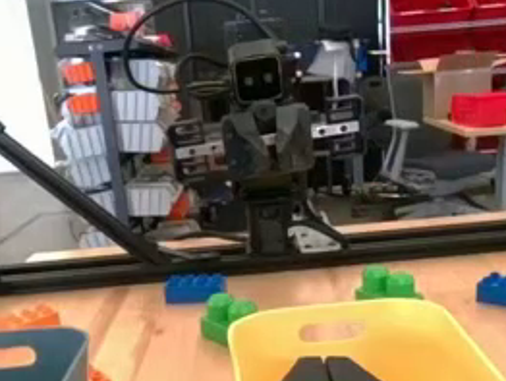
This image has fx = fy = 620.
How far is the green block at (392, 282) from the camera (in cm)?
59.6
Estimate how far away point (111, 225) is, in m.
0.731
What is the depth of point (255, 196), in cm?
74.4
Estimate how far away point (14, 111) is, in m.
4.747
